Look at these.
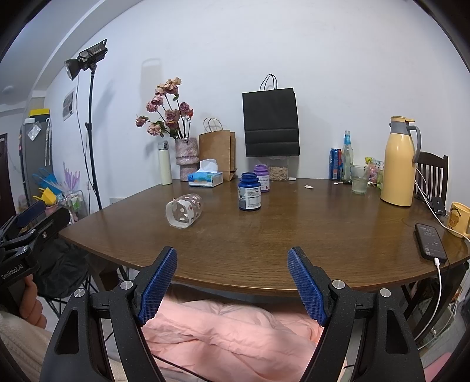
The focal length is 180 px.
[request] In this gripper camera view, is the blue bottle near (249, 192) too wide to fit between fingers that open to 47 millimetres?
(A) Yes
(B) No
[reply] (A)
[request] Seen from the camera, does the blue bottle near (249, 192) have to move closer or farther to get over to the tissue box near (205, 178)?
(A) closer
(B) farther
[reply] (B)
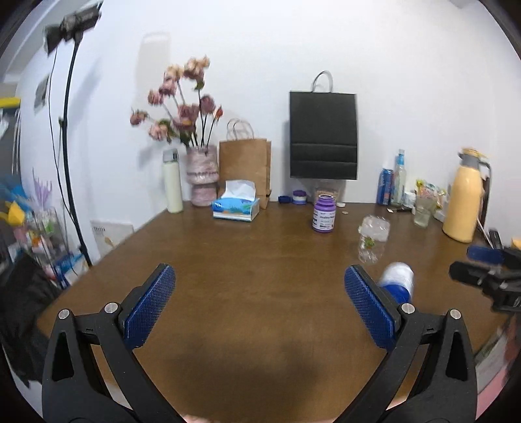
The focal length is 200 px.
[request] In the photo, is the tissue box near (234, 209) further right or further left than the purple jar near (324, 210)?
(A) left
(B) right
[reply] (A)
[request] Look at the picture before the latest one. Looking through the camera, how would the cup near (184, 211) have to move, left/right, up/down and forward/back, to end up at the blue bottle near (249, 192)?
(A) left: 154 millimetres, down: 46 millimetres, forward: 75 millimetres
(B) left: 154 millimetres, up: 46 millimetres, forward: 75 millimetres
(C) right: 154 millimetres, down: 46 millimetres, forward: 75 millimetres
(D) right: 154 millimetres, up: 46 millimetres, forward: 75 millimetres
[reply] (D)
